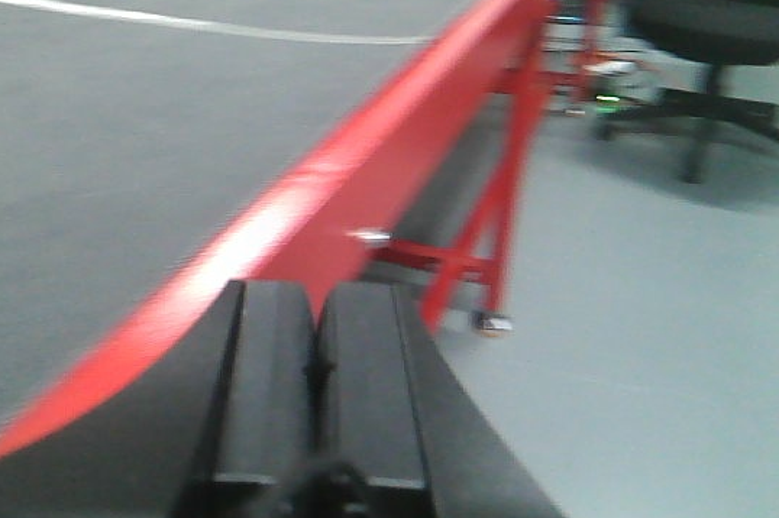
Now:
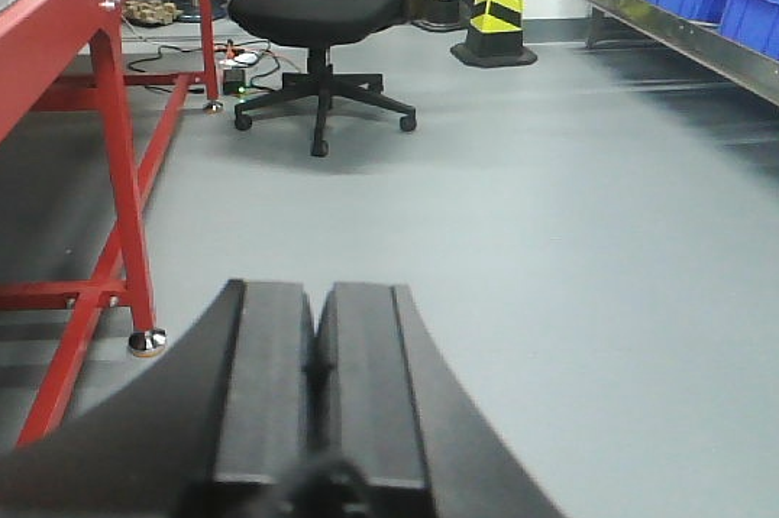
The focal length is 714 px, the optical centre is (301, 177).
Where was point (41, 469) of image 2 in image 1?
on the gripper
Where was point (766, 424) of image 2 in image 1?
[736, 431]
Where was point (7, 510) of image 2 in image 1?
on the gripper
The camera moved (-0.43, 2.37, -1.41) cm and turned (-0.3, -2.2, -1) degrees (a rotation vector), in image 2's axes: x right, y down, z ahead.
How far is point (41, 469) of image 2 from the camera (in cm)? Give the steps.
In image 1: it moves with the camera, so can't triangulate
Depth by eye: about 7.1 cm
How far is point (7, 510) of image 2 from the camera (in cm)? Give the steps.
In image 1: it moves with the camera, so can't triangulate
Depth by eye: about 6.4 cm
